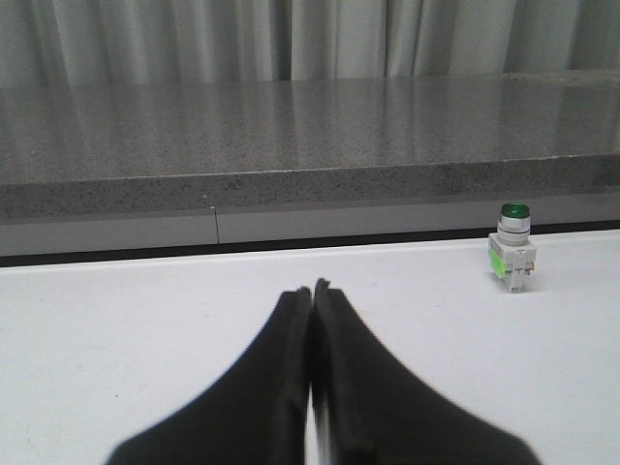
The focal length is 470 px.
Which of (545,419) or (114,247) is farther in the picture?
(114,247)

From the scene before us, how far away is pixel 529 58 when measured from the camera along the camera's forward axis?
1.203 metres

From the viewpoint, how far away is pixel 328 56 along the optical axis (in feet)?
3.682

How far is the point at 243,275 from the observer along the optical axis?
19.42 inches

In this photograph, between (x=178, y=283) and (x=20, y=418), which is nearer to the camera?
(x=20, y=418)

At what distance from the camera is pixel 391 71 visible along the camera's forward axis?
1.120 m

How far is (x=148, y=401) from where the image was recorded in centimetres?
34.0

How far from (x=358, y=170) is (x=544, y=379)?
0.256 meters

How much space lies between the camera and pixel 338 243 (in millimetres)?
554

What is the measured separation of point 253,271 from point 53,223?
21.9 centimetres

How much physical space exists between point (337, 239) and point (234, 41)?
727 mm

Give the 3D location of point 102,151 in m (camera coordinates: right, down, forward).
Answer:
(-0.254, -0.072, 0.582)

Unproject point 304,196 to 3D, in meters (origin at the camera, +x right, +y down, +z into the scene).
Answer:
(-0.007, -0.016, 0.512)

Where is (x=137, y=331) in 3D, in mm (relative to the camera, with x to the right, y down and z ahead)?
(-149, 104, 411)

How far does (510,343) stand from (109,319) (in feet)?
1.128

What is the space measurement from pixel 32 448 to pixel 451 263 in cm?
39.5

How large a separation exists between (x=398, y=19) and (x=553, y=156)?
0.668 meters

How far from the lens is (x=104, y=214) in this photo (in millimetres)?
508

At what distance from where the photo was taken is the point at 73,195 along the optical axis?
0.490m

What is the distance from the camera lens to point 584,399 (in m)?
0.330

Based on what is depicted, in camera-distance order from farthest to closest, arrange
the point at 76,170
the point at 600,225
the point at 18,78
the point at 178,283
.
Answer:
1. the point at 18,78
2. the point at 600,225
3. the point at 76,170
4. the point at 178,283

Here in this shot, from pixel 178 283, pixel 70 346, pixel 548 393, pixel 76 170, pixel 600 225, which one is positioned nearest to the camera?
pixel 548 393

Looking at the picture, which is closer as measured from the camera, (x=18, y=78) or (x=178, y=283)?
(x=178, y=283)
